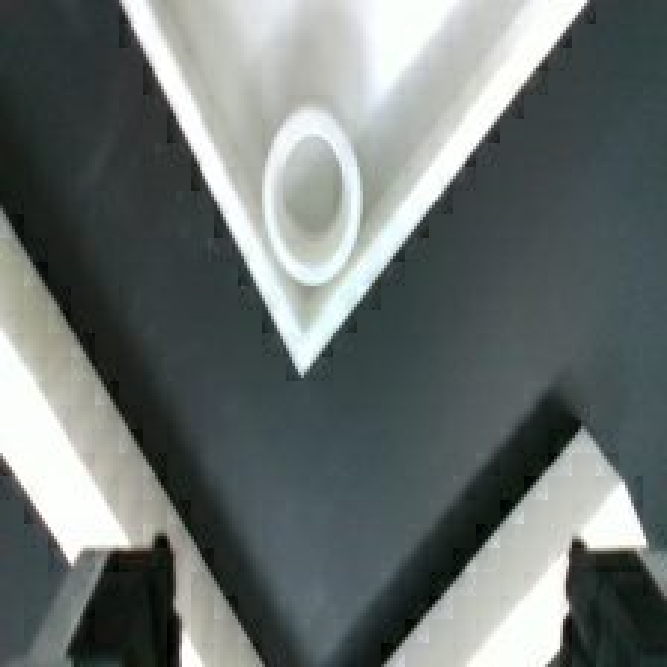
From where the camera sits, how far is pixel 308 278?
158 millimetres

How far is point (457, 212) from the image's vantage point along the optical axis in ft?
0.610

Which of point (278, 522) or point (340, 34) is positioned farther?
point (278, 522)

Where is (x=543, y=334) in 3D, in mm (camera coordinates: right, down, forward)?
(85, 2, 196)

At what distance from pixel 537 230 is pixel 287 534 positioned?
127 millimetres

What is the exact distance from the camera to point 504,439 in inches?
7.98

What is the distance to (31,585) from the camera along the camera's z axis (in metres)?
0.208

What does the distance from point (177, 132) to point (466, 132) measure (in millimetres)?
105

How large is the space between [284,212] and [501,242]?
0.286 feet

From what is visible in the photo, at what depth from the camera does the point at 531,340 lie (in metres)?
0.196

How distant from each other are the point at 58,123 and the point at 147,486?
85mm

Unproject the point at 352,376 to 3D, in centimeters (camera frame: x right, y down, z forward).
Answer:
(0.6, 1.1, 19.6)

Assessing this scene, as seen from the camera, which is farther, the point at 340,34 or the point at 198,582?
the point at 198,582

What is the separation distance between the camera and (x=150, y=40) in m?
0.146

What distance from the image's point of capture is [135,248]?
0.184m

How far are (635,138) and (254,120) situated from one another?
0.486 ft

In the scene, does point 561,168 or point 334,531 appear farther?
point 334,531

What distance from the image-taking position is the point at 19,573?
0.680 feet

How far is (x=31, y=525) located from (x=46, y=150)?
93 mm

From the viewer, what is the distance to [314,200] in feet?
0.589

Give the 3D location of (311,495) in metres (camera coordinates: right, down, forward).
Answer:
(-0.012, 0.041, 0.204)
